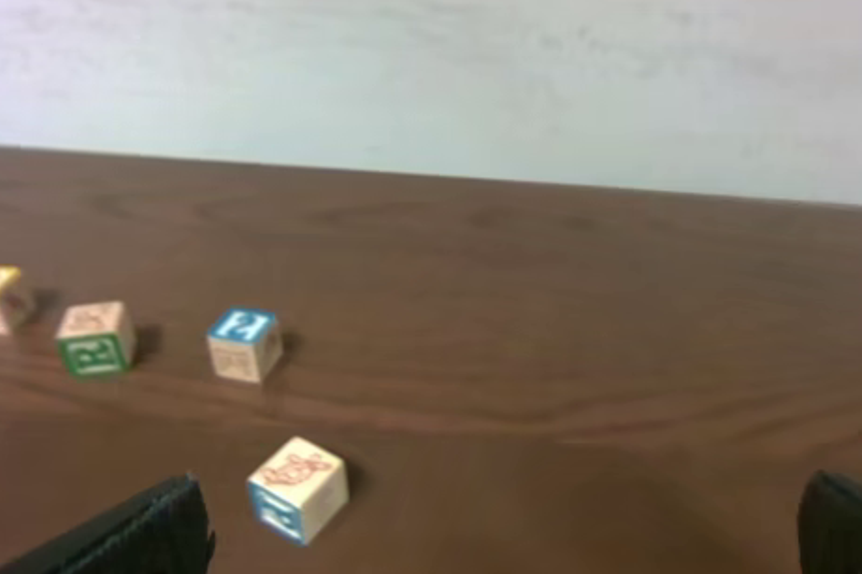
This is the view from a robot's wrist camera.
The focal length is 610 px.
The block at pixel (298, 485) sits 195 millimeters from the gripper's fingertips.
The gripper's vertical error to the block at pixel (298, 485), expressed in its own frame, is 113 millimeters down.
